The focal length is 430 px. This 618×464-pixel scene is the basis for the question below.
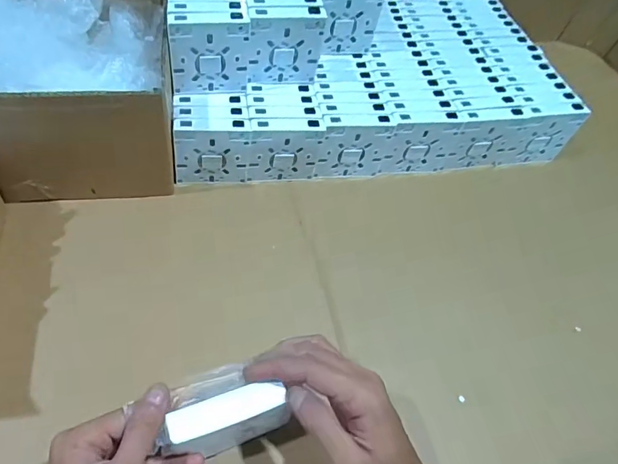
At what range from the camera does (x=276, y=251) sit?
1.608ft

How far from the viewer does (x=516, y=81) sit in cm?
61.1

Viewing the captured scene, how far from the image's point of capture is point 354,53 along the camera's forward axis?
1.930ft

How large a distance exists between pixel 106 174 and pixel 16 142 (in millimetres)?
96

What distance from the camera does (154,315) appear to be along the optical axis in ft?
1.432

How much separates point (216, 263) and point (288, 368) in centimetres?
20.4

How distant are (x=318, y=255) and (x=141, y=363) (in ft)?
0.741

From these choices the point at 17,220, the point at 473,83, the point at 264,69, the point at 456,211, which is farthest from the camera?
the point at 456,211

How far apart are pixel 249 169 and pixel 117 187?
16.0 cm

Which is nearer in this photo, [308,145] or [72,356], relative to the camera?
[72,356]

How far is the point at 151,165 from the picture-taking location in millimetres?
468

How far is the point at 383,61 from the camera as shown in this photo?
0.595 metres

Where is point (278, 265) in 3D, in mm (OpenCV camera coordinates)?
(-36, 37, 486)

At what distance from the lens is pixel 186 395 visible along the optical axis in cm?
30.3

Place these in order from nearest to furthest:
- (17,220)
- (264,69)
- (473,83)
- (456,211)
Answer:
(17,220) < (264,69) < (473,83) < (456,211)

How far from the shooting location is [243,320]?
18.20 inches

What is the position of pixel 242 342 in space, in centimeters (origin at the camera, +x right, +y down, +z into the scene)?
(-7.2, 11.6, 45.4)

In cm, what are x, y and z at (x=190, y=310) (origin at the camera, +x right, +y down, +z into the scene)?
(-12.8, 8.4, 45.2)

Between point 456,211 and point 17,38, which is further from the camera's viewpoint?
point 456,211

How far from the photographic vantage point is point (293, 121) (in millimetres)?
499

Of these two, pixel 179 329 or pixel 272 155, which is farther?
pixel 272 155

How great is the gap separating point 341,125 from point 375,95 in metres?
0.075

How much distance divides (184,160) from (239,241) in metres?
0.115
